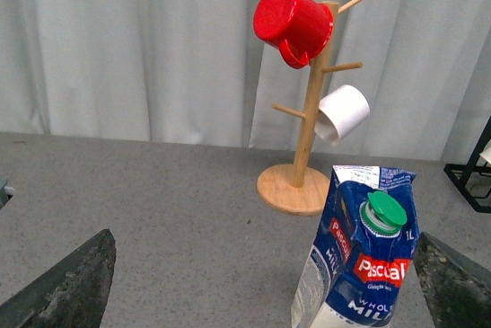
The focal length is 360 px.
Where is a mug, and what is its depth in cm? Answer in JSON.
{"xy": [292, 22], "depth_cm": 39.2}
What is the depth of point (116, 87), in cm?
66.5
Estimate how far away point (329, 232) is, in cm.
31.8
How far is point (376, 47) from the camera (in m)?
0.595
